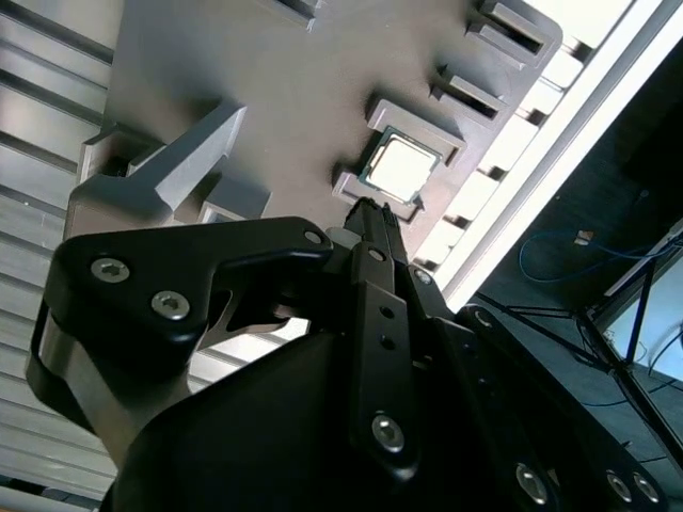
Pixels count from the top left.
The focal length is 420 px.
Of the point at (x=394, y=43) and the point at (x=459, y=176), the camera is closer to the point at (x=394, y=43).
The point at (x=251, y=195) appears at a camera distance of 263mm.
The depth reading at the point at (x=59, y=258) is 74mm.
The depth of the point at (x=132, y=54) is 234mm.
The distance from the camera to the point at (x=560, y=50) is 232mm.
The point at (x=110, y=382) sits 70mm from the camera.
